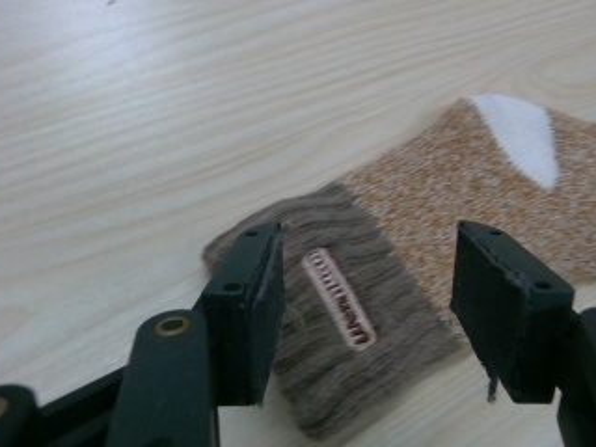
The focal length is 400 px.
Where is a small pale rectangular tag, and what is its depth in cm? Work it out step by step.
Location: (338, 297)
Edge pixels: (311, 250), (366, 347)
Apparent size = sqrt((366 - 311)^2 + (347 - 250)^2) = 112 px
Real size: about 4.2 cm
Depth = focal length * real size / apparent size = 400 * 4.2 / 112 = 15.0 cm
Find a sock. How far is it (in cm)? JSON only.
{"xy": [541, 211], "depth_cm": 18.6}
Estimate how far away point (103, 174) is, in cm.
16.9
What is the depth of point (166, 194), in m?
0.170
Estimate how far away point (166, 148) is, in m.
0.180
